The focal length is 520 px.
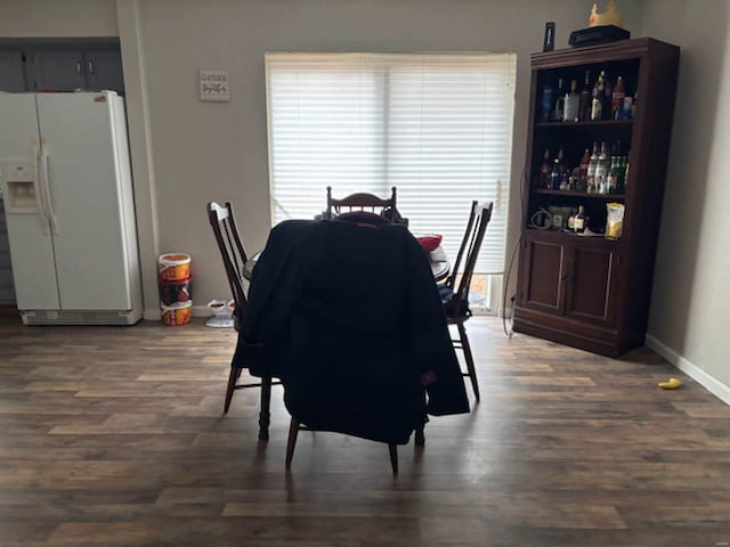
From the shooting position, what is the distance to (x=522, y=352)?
331cm

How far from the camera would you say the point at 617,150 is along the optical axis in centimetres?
329

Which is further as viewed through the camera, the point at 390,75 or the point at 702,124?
the point at 390,75

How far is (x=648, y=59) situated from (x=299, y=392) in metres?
2.62

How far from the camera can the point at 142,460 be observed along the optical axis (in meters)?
2.12

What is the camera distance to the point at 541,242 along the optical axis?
136 inches

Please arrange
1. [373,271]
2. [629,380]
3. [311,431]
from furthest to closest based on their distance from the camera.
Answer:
[629,380], [311,431], [373,271]

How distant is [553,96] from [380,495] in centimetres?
277

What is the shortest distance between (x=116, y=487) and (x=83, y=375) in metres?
1.20

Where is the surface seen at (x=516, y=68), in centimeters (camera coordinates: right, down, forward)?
(106, -144, 363)

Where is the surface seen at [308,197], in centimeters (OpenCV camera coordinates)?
(-42, -56, 384)

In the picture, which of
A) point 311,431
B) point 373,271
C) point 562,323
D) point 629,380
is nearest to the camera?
point 373,271

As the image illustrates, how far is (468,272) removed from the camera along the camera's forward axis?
2.56 m

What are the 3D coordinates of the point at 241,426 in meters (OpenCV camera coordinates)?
(-0.57, 0.71, 2.39)

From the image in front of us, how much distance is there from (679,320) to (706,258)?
17.0 inches

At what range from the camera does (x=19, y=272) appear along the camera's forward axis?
364 centimetres

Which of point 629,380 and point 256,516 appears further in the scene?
point 629,380

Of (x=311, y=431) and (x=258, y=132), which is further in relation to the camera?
(x=258, y=132)

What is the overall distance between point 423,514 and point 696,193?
7.88 ft

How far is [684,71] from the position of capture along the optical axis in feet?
9.87

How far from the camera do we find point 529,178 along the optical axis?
350cm

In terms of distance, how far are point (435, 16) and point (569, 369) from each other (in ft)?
8.23

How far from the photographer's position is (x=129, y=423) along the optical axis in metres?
2.41
